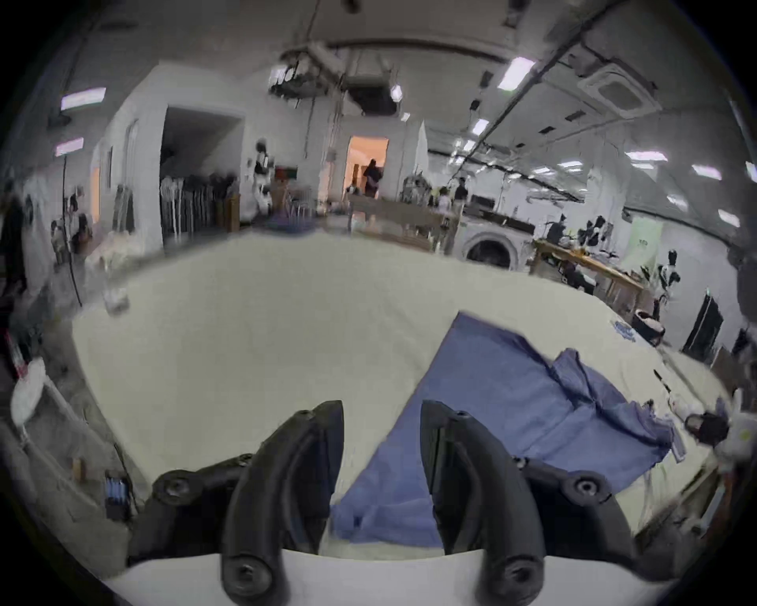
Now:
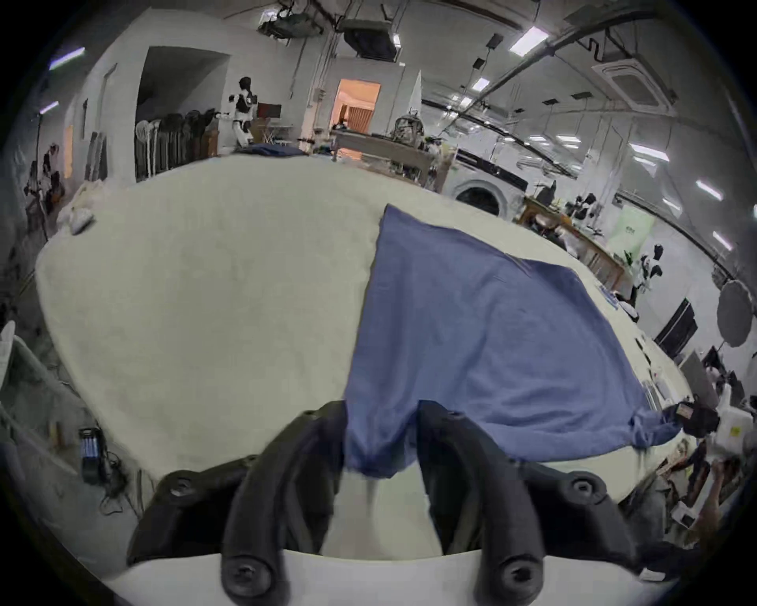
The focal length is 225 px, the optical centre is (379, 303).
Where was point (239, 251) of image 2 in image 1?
[263, 356]
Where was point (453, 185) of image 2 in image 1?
[463, 241]
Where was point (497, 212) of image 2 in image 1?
[508, 263]
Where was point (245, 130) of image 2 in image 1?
[265, 194]
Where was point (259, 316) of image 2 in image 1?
[282, 418]
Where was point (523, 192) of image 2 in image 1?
[531, 236]
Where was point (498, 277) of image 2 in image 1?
[498, 353]
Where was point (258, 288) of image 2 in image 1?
[280, 393]
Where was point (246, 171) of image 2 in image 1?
[265, 256]
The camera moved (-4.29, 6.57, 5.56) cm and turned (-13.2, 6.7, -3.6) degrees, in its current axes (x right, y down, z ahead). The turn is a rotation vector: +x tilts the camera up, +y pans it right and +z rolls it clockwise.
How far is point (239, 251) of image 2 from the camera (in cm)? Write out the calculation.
Match in image 1: (263, 356)
Lens distortion: too large to triangulate
Depth by eye: about 25.2 cm
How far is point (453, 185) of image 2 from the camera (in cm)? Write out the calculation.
Match in image 1: (463, 241)
Lens distortion: too large to triangulate
Depth by eye: about 139.3 cm
